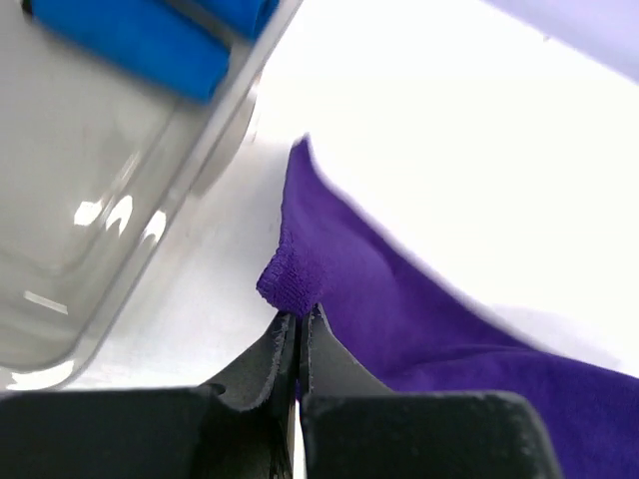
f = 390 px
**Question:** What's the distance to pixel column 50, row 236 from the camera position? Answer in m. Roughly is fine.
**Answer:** 0.33 m.

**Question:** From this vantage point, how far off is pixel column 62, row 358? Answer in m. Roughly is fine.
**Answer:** 0.32 m.

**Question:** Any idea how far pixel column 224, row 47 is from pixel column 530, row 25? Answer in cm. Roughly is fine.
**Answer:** 41 cm.

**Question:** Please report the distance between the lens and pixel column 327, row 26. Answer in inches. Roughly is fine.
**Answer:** 17 in.

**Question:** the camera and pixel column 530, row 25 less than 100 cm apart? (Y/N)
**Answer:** Y.

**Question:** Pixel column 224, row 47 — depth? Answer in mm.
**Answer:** 356 mm.

